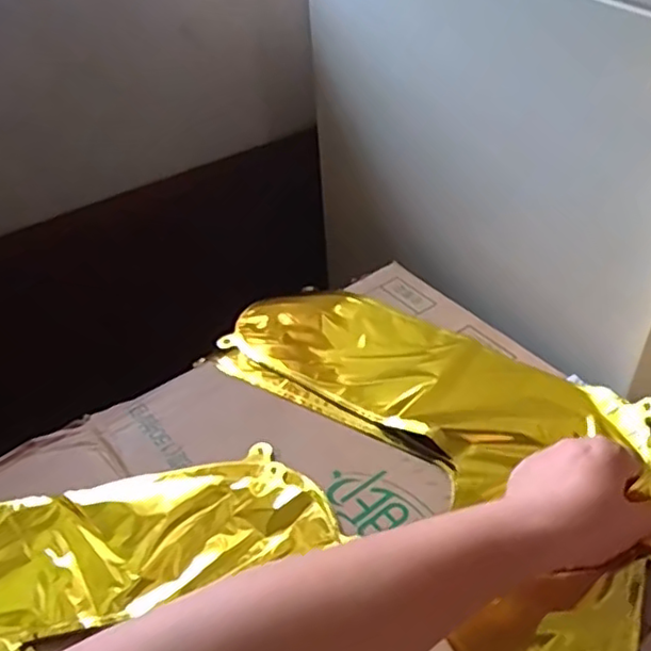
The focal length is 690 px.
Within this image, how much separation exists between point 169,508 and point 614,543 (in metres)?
0.290

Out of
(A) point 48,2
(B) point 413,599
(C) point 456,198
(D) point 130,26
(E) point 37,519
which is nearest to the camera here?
(B) point 413,599

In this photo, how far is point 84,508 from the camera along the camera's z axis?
0.476 metres

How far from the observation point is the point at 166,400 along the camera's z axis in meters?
0.570

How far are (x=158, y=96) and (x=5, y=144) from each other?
0.219 metres

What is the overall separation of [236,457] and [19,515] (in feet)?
0.498

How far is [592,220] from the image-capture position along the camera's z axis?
874 mm

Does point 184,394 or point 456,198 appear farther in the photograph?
point 456,198

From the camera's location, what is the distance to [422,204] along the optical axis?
0.954 metres

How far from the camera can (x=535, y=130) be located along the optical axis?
2.786 feet

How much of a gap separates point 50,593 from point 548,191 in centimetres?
72.6

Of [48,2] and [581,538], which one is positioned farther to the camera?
[48,2]

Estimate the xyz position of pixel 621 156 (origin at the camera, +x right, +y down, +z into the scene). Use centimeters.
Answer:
(35.9, -20.3, 83.8)

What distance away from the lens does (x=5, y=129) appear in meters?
0.747

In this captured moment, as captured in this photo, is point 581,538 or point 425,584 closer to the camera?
point 425,584

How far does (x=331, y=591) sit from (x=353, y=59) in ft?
2.165

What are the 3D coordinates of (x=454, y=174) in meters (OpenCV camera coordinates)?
(0.170, -0.196, 0.914)

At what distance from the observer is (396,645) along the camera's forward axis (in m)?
0.312

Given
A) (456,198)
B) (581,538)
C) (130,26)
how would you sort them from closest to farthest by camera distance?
(581,538) → (130,26) → (456,198)

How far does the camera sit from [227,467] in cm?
49.8

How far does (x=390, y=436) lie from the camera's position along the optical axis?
51.5cm

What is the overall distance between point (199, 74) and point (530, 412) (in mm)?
631

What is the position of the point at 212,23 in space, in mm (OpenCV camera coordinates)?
(-130, -348, 830)
